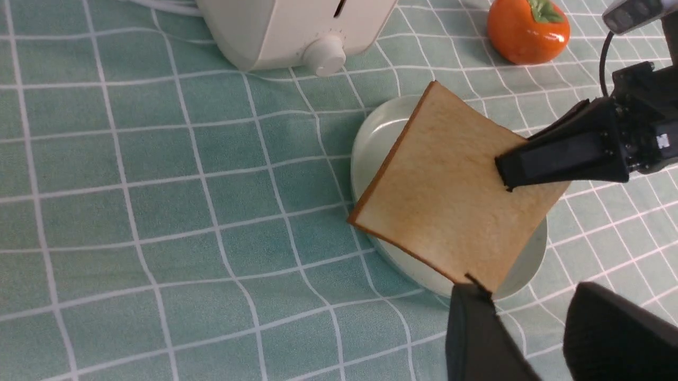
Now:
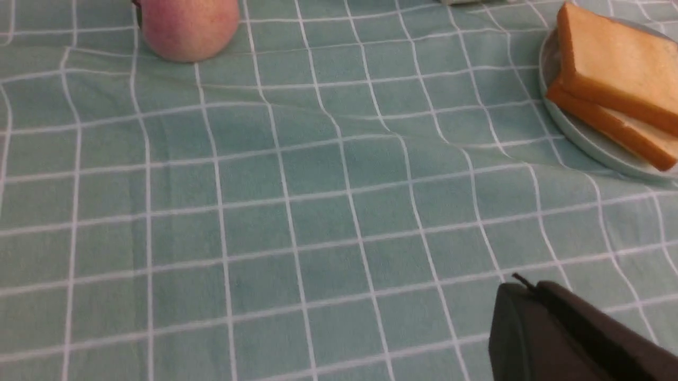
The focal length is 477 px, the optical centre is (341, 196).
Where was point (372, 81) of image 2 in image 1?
[129, 186]
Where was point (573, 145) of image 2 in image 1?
[384, 261]
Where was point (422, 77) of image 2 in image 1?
[206, 177]
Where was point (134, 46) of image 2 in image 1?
out of view
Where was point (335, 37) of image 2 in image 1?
[77, 117]
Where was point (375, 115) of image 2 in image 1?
[130, 241]
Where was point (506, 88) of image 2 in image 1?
[312, 188]
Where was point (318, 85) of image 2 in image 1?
[41, 198]
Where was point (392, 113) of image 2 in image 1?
[157, 235]
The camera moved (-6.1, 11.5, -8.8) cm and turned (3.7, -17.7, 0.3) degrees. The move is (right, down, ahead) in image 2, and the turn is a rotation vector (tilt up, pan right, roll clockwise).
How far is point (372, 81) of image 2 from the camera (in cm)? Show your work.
Same point in image 1: (129, 186)
Lens distortion: small
With the camera's turn undone = (129, 186) rotated by (-3.7, 17.7, -0.3) degrees = (289, 217)
Disparity in y = 217 - 81 = 136 px
Pixels from centre = 217 - 196 = 21 px
Depth = (focal length · move down - pixels from centre · move ahead) / disparity = (477 · 11.5 - 21 · (-8.8)) / 136 = (5485.5 - (-184.8)) / 136 = 5670.3 / 136 = 41.7 cm
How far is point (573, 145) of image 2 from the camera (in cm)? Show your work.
Same point in image 1: (384, 261)
Lens distortion: small
With the camera's turn undone = (384, 261) rotated by (-3.7, 17.7, -0.3) degrees = (544, 299)
Disparity in y = 299 - 145 = 154 px
Pixels from centre = 299 - 196 = 103 px
Depth = (focal length · move down - pixels from centre · move ahead) / disparity = (477 · 11.5 - 103 · (-8.8)) / 154 = (5485.5 - (-906.4)) / 154 = 6391.9 / 154 = 41.5 cm
